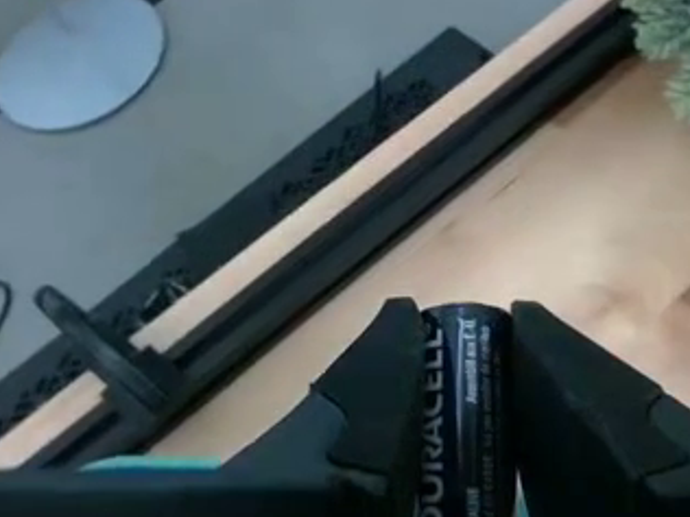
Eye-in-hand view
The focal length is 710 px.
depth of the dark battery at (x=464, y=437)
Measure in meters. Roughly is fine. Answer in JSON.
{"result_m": 0.09}
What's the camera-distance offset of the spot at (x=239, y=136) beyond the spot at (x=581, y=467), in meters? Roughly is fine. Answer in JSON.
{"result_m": 1.35}
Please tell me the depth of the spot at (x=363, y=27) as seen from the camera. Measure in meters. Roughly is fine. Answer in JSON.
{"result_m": 1.49}
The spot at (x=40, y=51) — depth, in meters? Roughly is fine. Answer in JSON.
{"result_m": 1.64}
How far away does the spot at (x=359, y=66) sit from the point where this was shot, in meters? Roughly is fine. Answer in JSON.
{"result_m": 1.44}
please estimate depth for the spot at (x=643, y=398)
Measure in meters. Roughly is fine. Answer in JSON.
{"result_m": 0.07}
